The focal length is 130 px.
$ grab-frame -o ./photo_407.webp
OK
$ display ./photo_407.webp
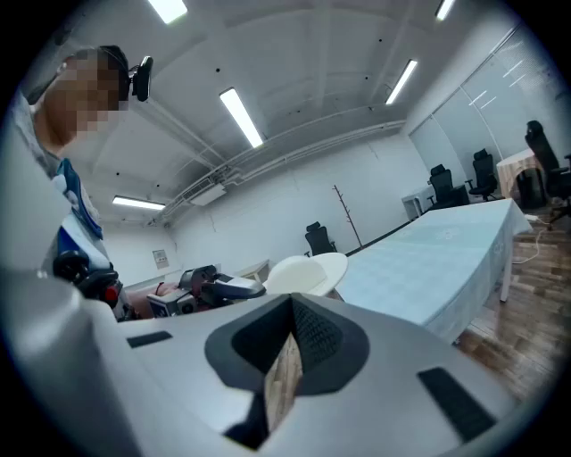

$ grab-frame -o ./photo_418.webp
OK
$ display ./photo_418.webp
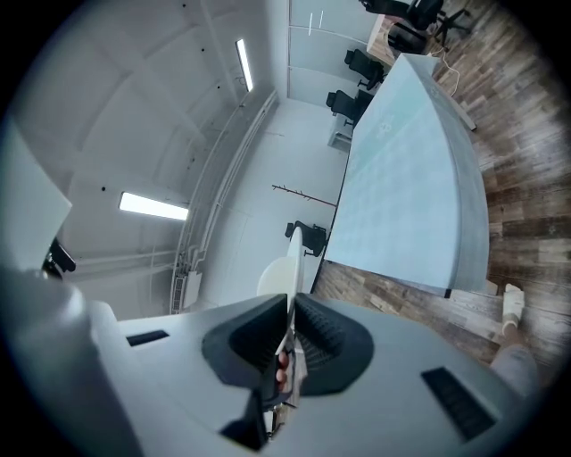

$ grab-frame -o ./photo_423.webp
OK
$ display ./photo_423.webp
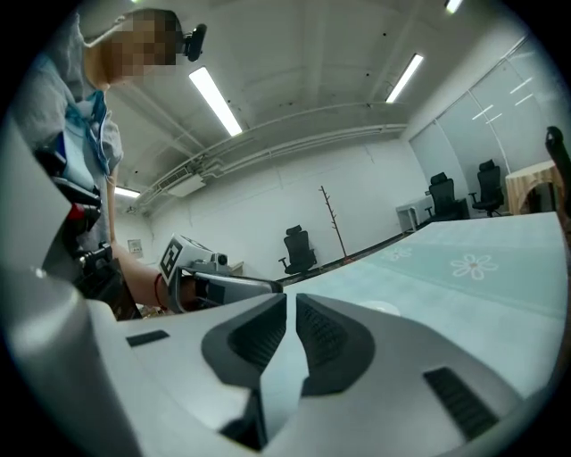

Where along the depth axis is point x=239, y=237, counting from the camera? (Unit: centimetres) about 305 cm
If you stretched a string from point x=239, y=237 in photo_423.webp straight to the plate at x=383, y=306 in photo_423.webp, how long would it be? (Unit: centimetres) about 311 cm
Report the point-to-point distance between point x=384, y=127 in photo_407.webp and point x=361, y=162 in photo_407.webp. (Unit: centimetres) about 127 cm
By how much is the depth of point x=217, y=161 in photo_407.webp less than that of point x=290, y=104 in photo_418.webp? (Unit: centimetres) 60 cm
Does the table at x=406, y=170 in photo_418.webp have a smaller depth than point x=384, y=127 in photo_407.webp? yes
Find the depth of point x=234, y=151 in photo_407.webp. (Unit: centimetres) about 301 cm
